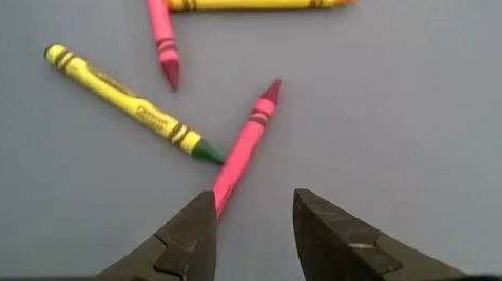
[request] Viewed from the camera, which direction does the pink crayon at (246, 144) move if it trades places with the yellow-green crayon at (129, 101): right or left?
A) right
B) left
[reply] B)
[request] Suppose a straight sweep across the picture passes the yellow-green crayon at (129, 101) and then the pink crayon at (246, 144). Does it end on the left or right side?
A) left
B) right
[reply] B)
